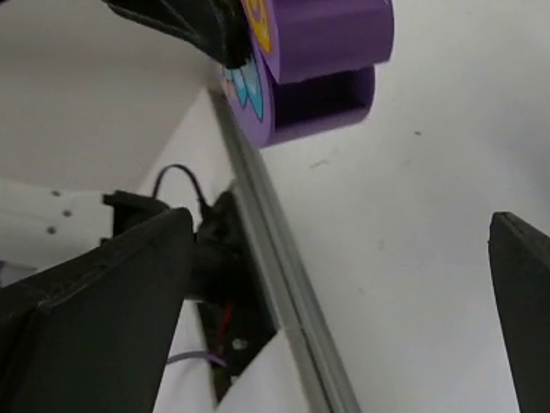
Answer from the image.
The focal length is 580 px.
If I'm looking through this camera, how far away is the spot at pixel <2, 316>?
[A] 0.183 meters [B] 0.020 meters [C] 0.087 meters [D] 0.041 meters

C

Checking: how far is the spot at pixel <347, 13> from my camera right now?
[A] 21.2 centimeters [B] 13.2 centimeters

B

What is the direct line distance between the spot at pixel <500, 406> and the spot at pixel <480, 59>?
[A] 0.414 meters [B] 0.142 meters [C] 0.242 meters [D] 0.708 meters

C

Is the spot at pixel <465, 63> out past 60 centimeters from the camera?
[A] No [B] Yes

A

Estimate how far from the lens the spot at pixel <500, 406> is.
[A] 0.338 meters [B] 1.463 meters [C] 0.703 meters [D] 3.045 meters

A

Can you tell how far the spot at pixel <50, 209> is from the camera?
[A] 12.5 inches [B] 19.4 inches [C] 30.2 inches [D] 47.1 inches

B

